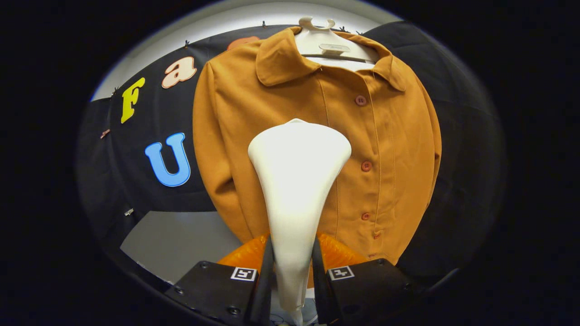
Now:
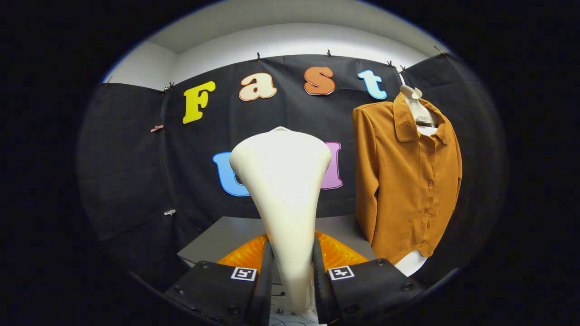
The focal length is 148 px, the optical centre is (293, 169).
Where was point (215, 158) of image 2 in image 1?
[146, 151]
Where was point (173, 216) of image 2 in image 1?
[132, 215]
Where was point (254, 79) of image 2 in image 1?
[177, 65]
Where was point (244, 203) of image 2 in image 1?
[179, 193]
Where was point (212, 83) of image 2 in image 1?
[142, 79]
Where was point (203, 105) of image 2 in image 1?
[134, 101]
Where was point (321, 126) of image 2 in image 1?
hidden
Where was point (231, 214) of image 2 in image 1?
[171, 207]
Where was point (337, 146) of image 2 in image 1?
hidden
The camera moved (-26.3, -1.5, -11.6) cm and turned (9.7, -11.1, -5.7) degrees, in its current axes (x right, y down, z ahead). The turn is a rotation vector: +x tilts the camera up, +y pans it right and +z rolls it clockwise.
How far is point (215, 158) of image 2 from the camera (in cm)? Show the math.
Match in image 1: (146, 151)
Lens distortion: too large to triangulate
Depth ≈ 83.3 cm
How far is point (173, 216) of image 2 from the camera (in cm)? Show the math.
Match in image 1: (132, 215)
Lens distortion: too large to triangulate
Depth ≈ 82.5 cm
